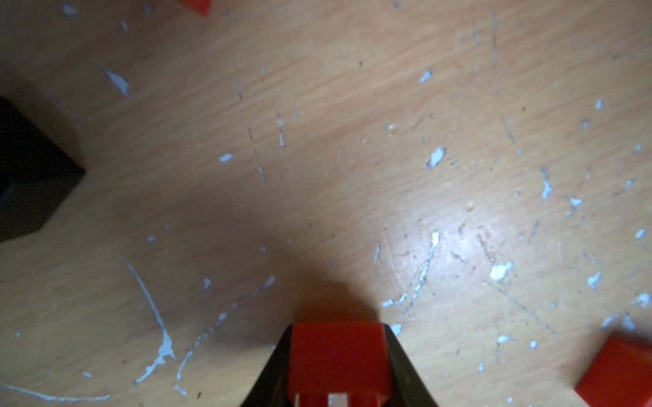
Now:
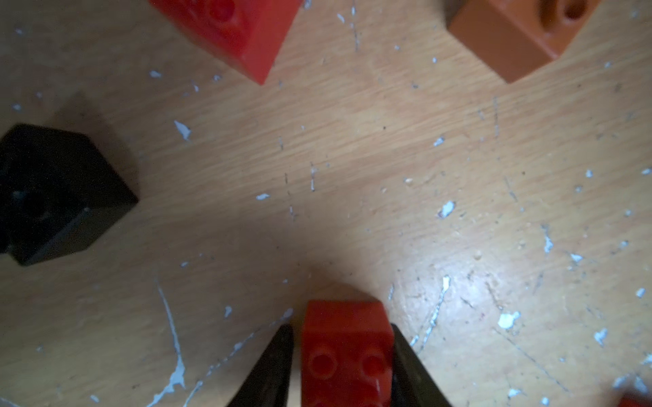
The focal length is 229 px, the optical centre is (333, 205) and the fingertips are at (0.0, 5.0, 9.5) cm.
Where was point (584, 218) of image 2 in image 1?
[589, 158]
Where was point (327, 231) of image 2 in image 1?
[303, 191]
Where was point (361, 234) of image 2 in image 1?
[342, 193]
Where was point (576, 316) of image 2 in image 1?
[571, 262]
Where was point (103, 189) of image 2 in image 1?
[31, 162]
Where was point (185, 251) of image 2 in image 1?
[150, 225]
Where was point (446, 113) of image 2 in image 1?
[435, 38]
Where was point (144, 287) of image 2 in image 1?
[113, 266]
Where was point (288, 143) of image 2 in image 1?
[248, 91]
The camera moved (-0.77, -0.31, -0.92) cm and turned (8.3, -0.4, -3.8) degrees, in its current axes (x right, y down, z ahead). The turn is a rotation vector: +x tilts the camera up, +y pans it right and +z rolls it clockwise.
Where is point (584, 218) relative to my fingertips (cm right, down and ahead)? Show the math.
In image 1: (589, 158)
Lens distortion: small, but non-square pixels can throw off triangulation
Depth by eye: about 9.2 cm
Right of the camera = (x - centre x) * depth / focal length = (584 - 333) * 9.2 / 229 = 10.1 cm
Down from the camera = (y - centre y) * depth / focal length = (218 - 205) * 9.2 / 229 = 0.5 cm
From the fingertips = (right, down, depth) - fingertips = (10.1, 0.5, 9.2) - (0.0, 5.0, 9.5) = (10.1, -4.5, -0.3) cm
Between the fingers? no
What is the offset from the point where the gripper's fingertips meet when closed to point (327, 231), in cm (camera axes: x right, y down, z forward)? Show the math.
In image 1: (303, 191)
Lens distortion: small
Corrected for the turn = (303, 191) rotated by (-8.3, 0.4, 3.8) degrees = (304, 222)
Parallax in x = 304 - 327 = -23 px
Pixels from centre = 304 - 333 = -29 px
Depth = (focal length * move right - pixels from centre * move ahead) / parallax = (229 * (-0.77) - (-29) * (-0.92)) / (-23) = (-176.33 - 26.68) / (-23) = -203.01 / (-23) = 8.8 cm
Right of the camera = (x - centre x) * depth / focal length = (327 - 333) * 8.8 / 229 = -0.2 cm
Down from the camera = (y - centre y) * depth / focal length = (231 - 205) * 8.8 / 229 = 1.0 cm
From the fingertips = (right, down, depth) - fingertips = (-0.2, 1.0, 8.8) - (0.0, 5.0, 9.5) = (-0.2, -4.0, -0.7) cm
Between the fingers? no
